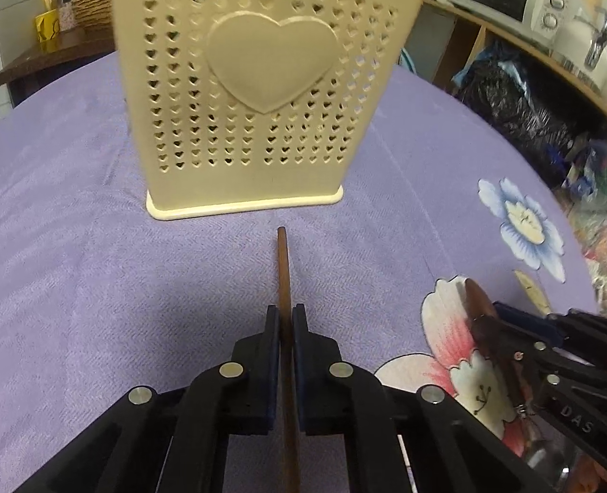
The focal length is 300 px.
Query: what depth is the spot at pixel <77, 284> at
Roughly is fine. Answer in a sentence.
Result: The camera is separated from the spot at pixel <77, 284> by 12 cm.
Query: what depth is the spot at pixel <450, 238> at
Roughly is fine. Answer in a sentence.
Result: The camera is separated from the spot at pixel <450, 238> by 21 cm.
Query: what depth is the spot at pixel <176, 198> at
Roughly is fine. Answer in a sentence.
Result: The camera is separated from the spot at pixel <176, 198> by 16 cm.
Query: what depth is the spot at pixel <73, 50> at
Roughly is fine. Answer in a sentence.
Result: The camera is separated from the spot at pixel <73, 50> by 41 cm.
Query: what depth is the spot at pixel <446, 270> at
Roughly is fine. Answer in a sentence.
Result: The camera is separated from the spot at pixel <446, 270> by 19 cm.
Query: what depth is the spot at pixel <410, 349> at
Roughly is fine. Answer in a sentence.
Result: The camera is separated from the spot at pixel <410, 349> by 15 cm.
